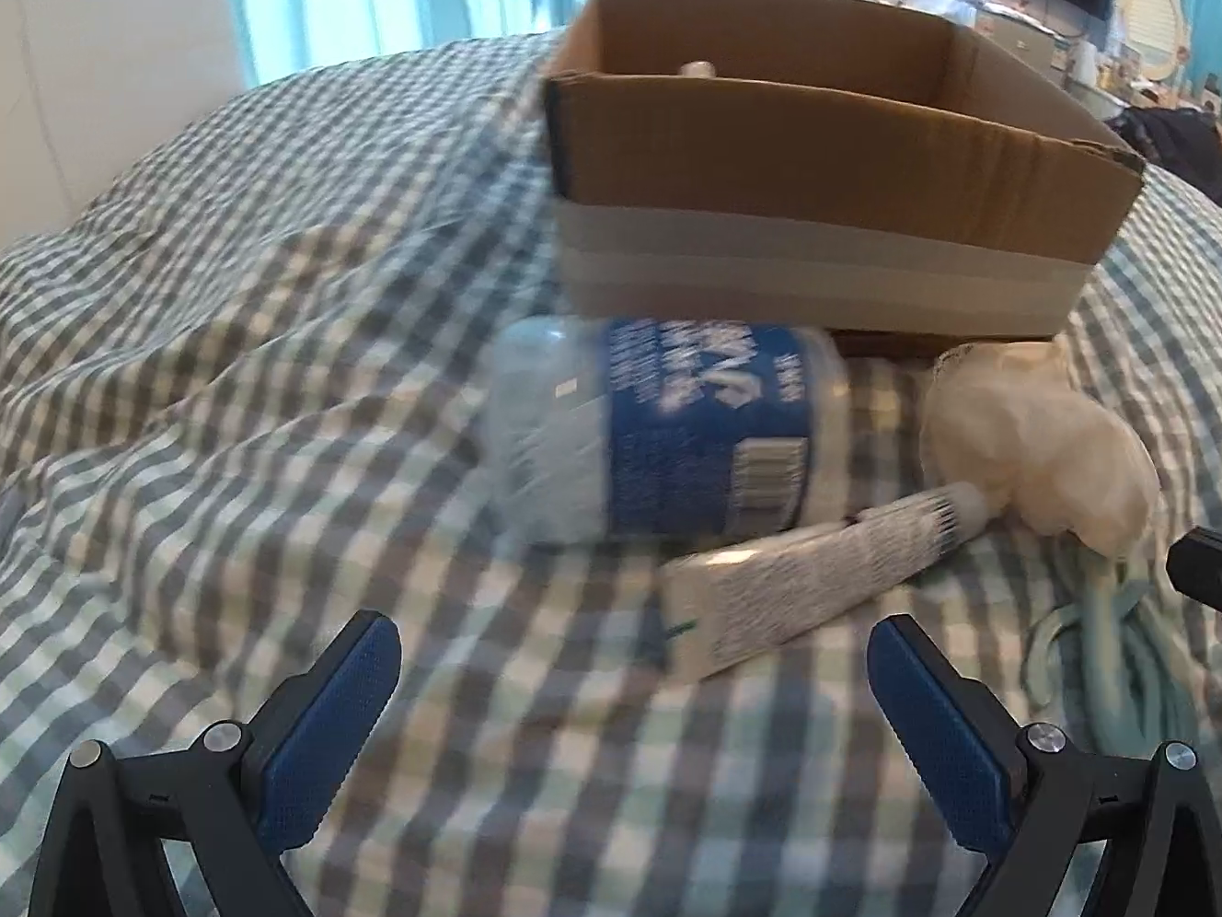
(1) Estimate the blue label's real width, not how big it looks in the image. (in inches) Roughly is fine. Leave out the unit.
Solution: 2
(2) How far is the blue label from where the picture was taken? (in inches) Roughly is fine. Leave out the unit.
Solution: 5
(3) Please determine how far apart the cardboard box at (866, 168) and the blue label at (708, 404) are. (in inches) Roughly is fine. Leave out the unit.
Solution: 4
